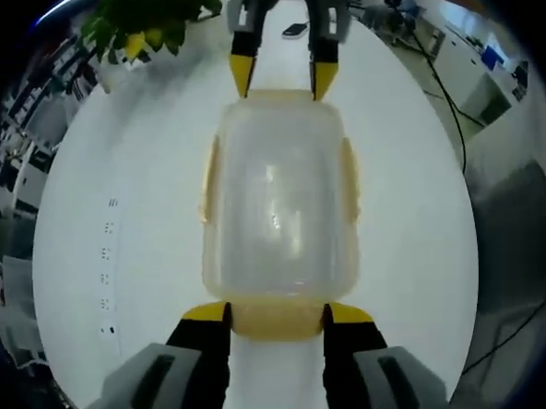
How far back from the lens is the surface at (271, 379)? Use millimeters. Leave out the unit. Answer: 155
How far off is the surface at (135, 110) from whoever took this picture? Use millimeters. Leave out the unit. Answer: 327
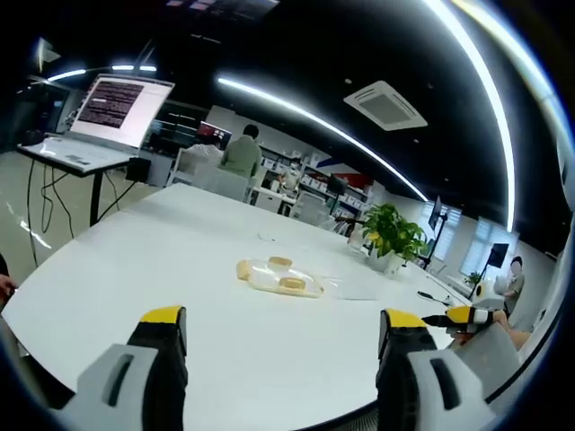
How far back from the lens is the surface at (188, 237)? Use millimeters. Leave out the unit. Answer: 431
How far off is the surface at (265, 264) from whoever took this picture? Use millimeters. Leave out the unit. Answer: 431
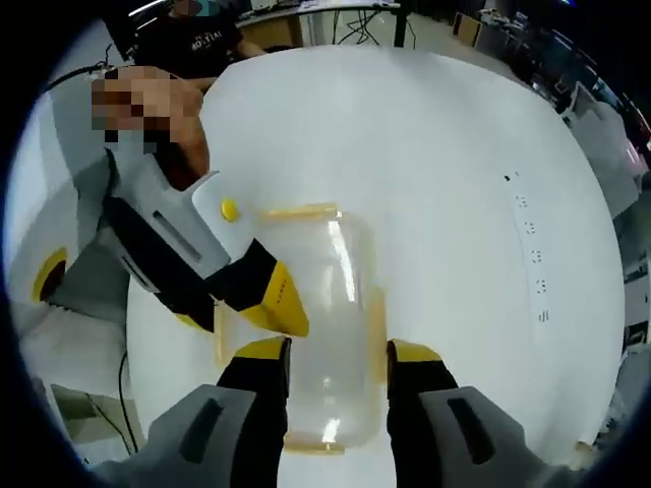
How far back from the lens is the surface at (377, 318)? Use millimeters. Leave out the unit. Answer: 197
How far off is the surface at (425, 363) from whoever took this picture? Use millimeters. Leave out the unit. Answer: 82
